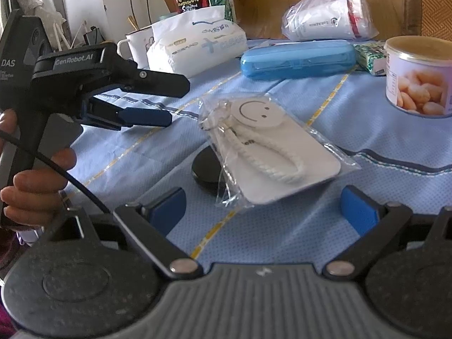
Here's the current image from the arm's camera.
Question: Sliding the small green-patterned pack near (370, 57) straight sideways out of the frame, which way is the shorter trip, right or left?
Answer: right

Question: Is `depth(the white enamel mug) - depth(the small green-patterned pack near (370, 57))` negative or positive?
Answer: positive

